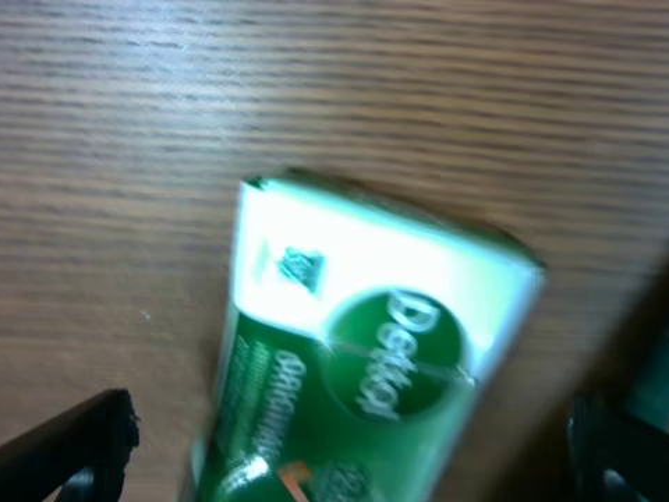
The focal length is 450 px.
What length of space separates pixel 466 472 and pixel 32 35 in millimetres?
156

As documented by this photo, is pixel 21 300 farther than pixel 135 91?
Yes

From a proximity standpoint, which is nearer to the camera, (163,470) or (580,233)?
(580,233)

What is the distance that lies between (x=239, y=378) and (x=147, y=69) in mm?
73

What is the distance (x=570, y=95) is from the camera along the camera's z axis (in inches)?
3.74

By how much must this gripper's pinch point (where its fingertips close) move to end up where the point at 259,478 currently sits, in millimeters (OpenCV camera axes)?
(-19, 15, 3)

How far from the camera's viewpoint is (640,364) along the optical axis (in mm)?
110

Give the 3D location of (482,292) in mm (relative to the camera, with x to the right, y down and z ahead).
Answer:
(28, 8, 84)

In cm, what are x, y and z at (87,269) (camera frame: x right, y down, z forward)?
(-6.5, 0.5, 12.1)

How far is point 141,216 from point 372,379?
71 mm

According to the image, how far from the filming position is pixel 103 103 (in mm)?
108

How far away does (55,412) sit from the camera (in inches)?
5.38

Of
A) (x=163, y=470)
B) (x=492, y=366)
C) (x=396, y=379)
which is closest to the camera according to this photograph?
(x=396, y=379)

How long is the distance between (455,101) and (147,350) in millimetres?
103

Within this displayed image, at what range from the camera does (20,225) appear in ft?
0.394

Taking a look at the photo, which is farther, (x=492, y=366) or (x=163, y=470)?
(x=163, y=470)

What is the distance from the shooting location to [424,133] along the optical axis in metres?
0.101

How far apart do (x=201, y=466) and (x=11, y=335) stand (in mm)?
70

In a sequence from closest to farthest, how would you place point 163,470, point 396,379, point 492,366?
point 396,379 < point 492,366 < point 163,470

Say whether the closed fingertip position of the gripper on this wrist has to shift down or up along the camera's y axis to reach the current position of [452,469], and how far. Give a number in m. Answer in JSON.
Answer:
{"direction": "down", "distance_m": 0.028}

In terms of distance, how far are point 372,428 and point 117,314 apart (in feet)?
0.250

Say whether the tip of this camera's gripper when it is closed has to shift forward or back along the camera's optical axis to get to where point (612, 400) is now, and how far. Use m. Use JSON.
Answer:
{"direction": "forward", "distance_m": 0.019}

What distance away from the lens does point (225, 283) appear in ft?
0.387

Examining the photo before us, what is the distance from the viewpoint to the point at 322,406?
3.57 inches

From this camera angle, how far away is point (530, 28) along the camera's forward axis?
9.2cm

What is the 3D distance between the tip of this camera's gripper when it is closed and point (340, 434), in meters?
0.005

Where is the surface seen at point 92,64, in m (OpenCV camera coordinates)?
(-0.056, -0.043, 0.106)
